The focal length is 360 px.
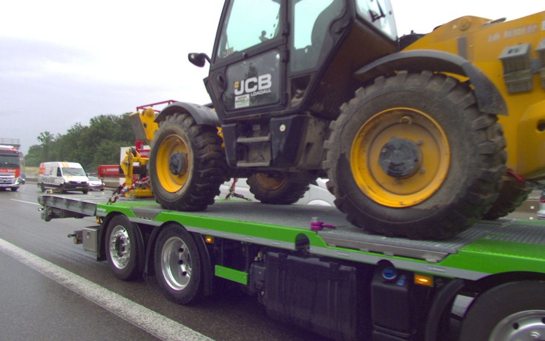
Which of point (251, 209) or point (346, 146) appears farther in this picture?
point (251, 209)

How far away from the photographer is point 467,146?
2446mm

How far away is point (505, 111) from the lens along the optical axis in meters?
2.71

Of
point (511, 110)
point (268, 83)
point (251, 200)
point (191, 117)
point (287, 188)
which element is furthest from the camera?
point (251, 200)

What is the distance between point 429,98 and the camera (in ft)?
8.29

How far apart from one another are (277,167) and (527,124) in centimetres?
201

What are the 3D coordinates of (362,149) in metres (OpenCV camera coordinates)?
(0.71, -0.16, 2.93)

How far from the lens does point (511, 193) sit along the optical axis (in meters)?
2.55

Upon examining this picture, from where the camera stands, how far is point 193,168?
4202 millimetres

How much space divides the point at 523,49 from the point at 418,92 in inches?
34.3

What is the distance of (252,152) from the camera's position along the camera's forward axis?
367cm

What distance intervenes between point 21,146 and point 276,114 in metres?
79.0

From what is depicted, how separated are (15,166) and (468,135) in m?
36.3

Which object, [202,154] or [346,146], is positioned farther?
[202,154]

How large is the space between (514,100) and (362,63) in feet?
3.59

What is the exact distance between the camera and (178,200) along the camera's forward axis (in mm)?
4347

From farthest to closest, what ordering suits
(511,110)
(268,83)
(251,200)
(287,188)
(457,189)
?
(251,200), (287,188), (268,83), (511,110), (457,189)

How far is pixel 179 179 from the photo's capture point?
14.1ft

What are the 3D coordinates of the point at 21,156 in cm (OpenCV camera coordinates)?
(-2245, -122, 3117)

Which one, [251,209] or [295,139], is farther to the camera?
[251,209]

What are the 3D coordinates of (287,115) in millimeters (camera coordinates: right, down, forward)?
(137, -482, 3310)

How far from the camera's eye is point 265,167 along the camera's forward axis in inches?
152

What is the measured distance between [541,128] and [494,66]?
613 millimetres
